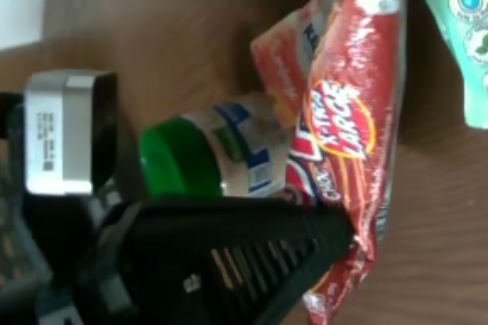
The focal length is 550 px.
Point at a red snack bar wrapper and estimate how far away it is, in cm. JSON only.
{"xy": [340, 170], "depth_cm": 19.0}
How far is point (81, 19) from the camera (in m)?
0.70
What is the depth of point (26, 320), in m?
0.19
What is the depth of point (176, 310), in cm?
18.7
